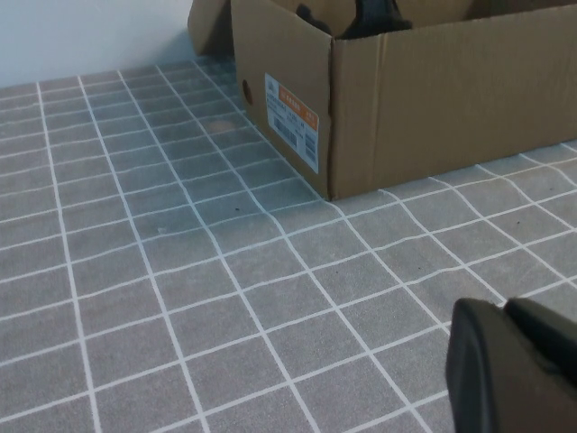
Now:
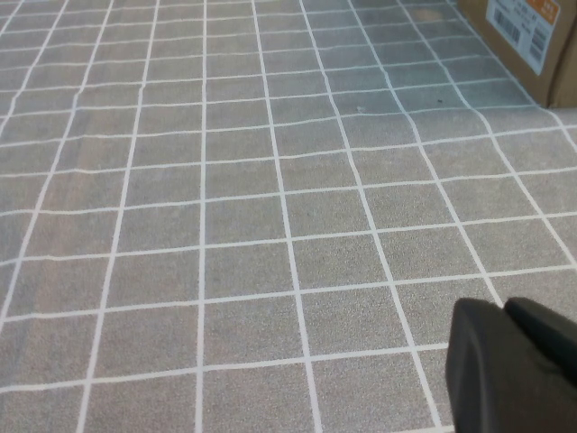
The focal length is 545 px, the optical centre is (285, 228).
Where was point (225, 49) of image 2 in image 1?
[17, 187]
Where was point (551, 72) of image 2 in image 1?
[325, 171]
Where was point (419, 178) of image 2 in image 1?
[223, 292]
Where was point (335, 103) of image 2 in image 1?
[136, 227]
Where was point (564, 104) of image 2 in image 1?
[344, 195]
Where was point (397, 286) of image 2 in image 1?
[207, 417]
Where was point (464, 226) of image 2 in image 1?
[268, 334]
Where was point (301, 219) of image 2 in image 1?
[104, 364]
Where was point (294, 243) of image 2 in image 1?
[97, 394]
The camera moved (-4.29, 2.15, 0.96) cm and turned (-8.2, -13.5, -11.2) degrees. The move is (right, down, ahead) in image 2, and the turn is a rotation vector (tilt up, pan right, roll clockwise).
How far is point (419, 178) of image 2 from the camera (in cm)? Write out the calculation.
In image 1: (223, 292)
Lens distortion: small
With the camera's turn undone = (223, 292) rotated by (8.2, 13.5, 11.2) degrees = (348, 213)
Disparity in x = 348 - 419 = -71 px
Pixels from centre = 348 - 285 = 63 px
Depth = (focal length * move right - pixels from centre * move ahead) / disparity = (545 * (-4.29) - 63 * 0.96) / (-71) = (-2338.05 - 60.48) / (-71) = -2398.53 / (-71) = 33.8 cm
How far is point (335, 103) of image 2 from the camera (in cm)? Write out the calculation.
In image 1: (136, 227)
Lens distortion: small
With the camera's turn undone = (136, 227) rotated by (8.2, 13.5, 11.2) degrees = (277, 134)
Disparity in x = 277 - 335 = -58 px
Pixels from centre = 277 - 285 = -8 px
Depth = (focal length * move right - pixels from centre * move ahead) / disparity = (545 * (-4.29) - (-8) * 0.96) / (-58) = (-2338.05 - (-7.68)) / (-58) = -2330.37 / (-58) = 40.2 cm
